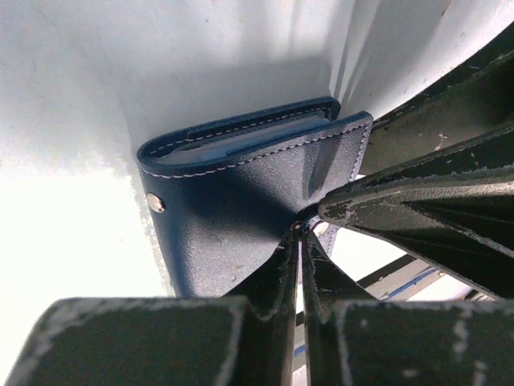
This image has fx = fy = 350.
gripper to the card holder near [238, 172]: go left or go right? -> Pretty sure it's left.
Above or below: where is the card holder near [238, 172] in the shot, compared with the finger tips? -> The card holder near [238, 172] appears above the finger tips in the shot.
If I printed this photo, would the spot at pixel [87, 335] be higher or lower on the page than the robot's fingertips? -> In the photo, the spot at pixel [87, 335] appears lower than the robot's fingertips.
